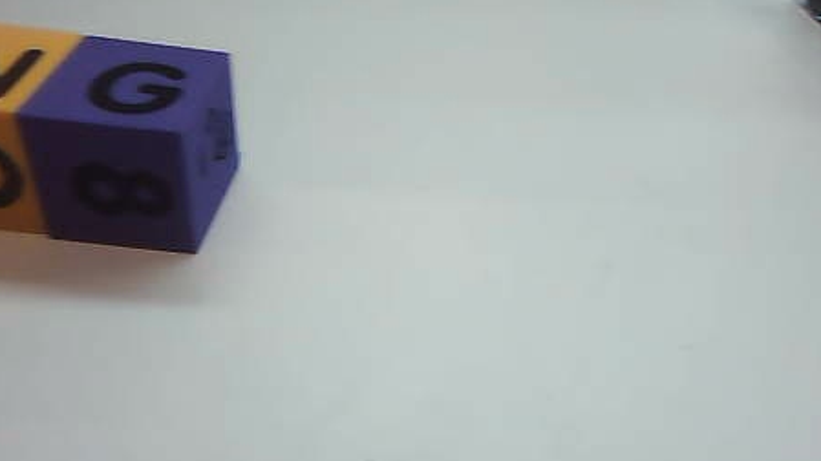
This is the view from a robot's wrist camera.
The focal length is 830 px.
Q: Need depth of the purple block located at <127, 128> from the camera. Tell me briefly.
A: 25.8cm from the camera.
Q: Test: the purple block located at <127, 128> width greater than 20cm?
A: No.
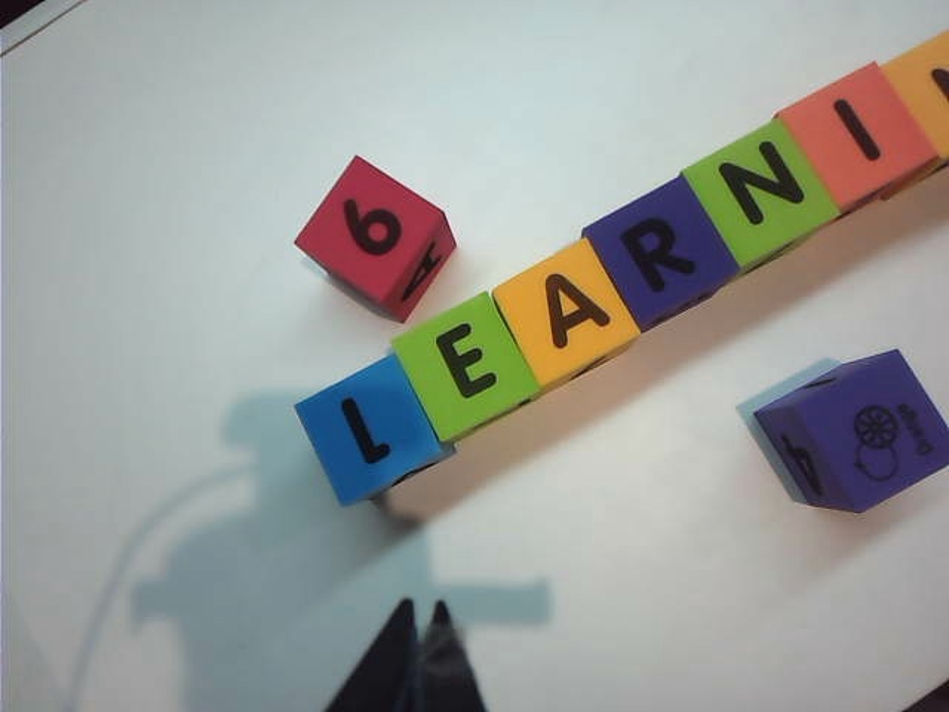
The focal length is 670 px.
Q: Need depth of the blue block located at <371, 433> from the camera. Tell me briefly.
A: 29.3cm from the camera.
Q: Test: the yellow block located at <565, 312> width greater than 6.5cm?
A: No.
